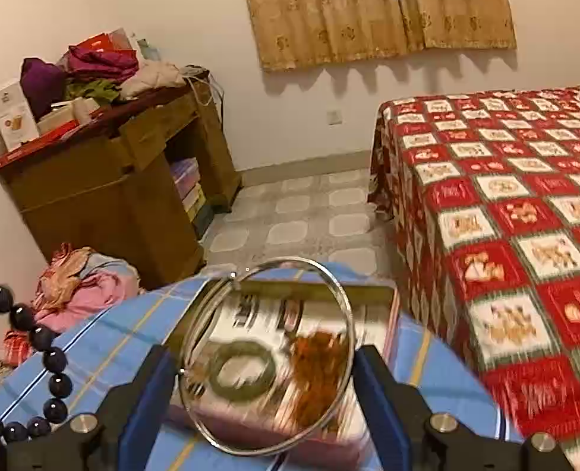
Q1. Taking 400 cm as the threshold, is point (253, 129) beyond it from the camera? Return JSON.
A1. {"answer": false}

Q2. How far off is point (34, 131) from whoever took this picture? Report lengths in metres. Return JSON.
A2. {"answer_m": 1.086}

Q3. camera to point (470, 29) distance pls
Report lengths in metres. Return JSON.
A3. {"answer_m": 1.618}

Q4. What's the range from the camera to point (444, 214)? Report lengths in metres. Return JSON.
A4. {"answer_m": 0.510}

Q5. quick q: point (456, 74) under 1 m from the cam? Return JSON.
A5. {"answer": false}

